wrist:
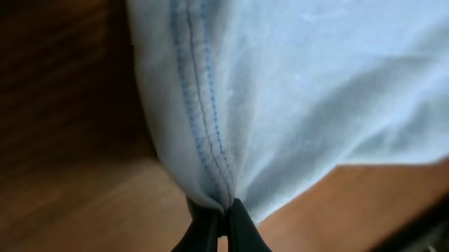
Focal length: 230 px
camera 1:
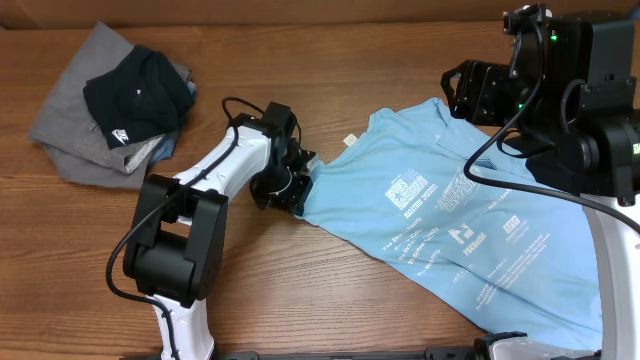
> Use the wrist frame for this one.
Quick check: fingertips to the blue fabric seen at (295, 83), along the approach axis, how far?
35 mm
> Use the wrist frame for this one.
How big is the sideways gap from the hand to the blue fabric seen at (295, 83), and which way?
right 34 mm
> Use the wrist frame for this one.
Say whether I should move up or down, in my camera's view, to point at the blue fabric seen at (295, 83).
up
